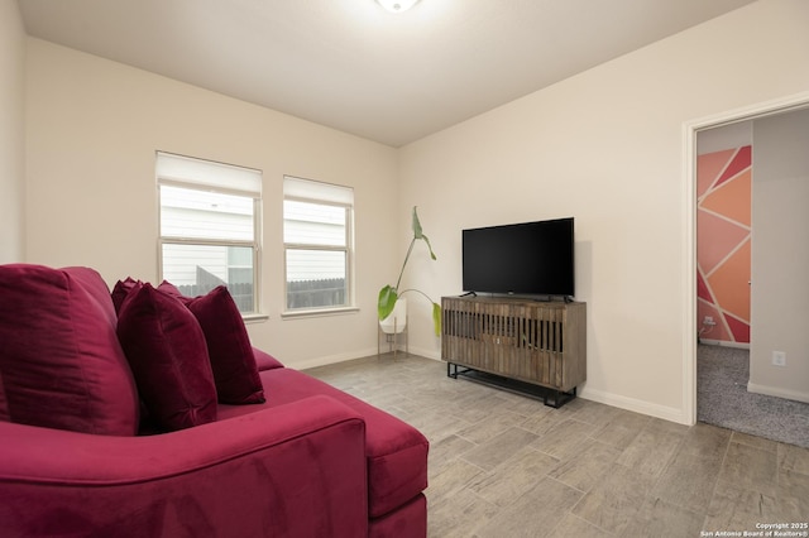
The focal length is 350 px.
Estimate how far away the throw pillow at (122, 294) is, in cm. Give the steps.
Edges: (140, 280), (117, 314)
Real size ≈ 16.6 cm
Apparent size = √((140 - 117)² + (314 - 280)²) = 41 px
Depth = focal length × real size / apparent size = 350 × 16.6 / 41 = 141.7 cm
